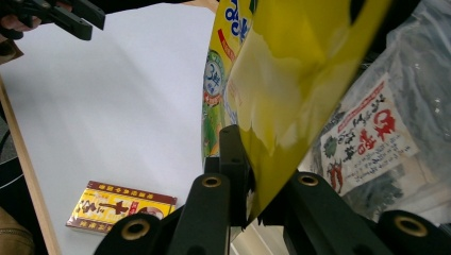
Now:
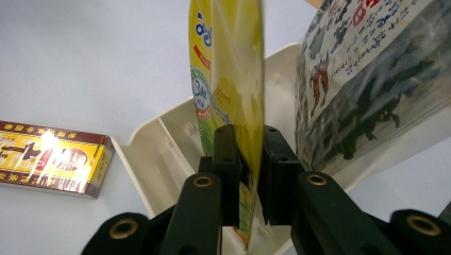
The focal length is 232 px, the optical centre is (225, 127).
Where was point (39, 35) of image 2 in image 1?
[110, 107]
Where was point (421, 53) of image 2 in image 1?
[395, 188]
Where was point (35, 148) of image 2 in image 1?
[124, 205]
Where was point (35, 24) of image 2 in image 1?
[106, 98]
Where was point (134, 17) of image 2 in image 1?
[182, 96]
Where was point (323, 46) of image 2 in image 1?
[337, 153]
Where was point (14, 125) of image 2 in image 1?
[106, 186]
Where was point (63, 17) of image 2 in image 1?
[127, 93]
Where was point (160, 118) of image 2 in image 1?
hidden
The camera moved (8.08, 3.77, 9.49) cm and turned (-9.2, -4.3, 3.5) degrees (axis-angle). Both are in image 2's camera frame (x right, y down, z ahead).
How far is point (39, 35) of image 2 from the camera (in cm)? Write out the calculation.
Same point in image 1: (110, 107)
Lens distortion: small
With the camera's turn undone = (110, 107) rotated by (9.2, 4.3, -3.5) degrees = (126, 77)
Disparity in x = 126 - 39 = 87 px
Pixels from centre = 126 - 225 = -99 px
Depth = (focal length · move right - pixels from centre · move ahead) / disparity = (232 · 8.08 - (-99) · 9.49) / 87 = (1874.56 - (-939.51)) / 87 = 2814.07 / 87 = 32.3 cm
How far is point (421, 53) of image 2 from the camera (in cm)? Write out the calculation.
Same point in image 1: (395, 188)
Lens distortion: small
With the camera's turn undone = (395, 188) rotated by (9.2, 4.3, -3.5) degrees = (421, 141)
Disparity in y = 141 - 53 = 88 px
Pixels from centre = 141 - 127 = 14 px
Depth = (focal length · move down - pixels from centre · move ahead) / disparity = (232 · 3.77 - 14 · 9.49) / 88 = (874.64 - 132.86) / 88 = 741.78 / 88 = 8.4 cm
